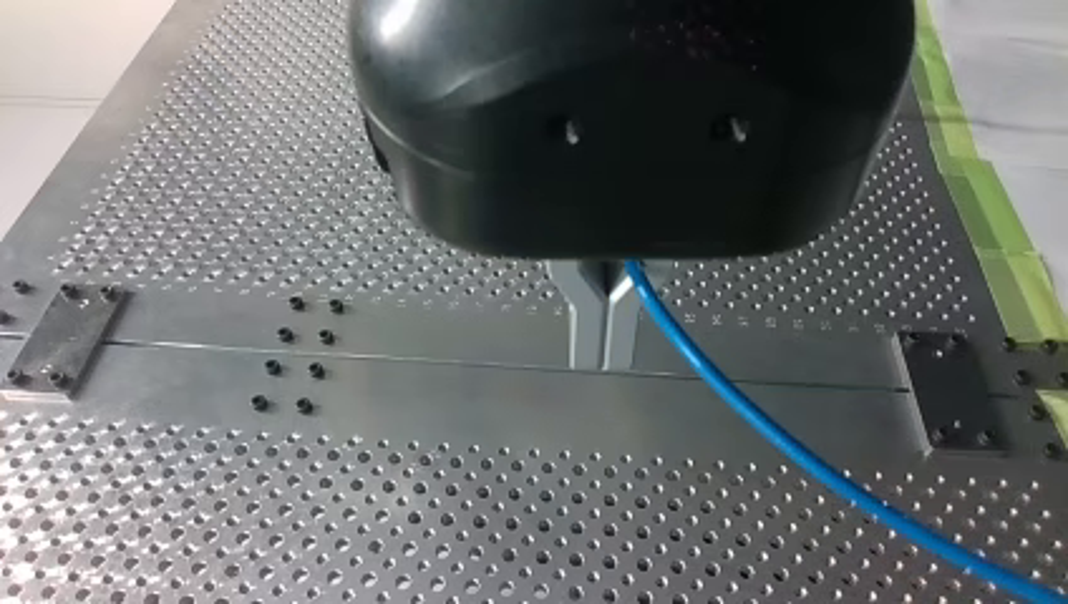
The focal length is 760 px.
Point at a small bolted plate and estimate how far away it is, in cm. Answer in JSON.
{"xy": [46, 371], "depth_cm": 53.0}
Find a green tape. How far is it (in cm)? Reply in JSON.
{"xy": [1011, 260], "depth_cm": 61.8}
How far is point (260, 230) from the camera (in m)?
0.630
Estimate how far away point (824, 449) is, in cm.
50.6
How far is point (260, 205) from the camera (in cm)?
64.9
